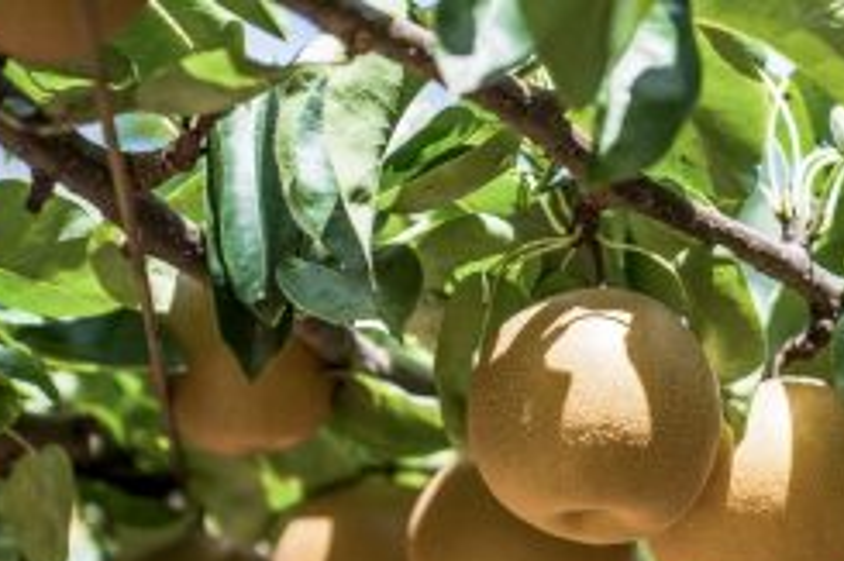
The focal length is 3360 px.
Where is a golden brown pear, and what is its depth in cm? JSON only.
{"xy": [594, 418], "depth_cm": 105.1}
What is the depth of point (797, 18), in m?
1.01
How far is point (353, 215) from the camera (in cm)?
104.6
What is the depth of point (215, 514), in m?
1.40
